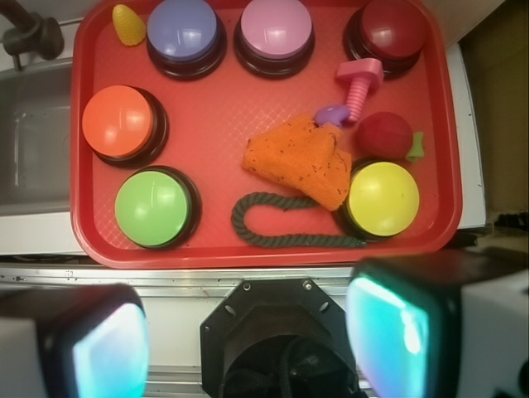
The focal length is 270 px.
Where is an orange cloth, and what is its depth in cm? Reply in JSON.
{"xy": [297, 160], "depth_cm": 25.0}
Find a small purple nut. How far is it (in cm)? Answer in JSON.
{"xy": [330, 114], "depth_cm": 26.7}
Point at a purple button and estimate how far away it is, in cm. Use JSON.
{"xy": [183, 28], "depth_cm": 26.3}
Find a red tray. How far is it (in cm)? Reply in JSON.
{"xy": [217, 227], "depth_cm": 28.8}
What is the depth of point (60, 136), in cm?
29.6
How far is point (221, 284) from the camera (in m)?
0.283
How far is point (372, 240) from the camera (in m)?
0.274
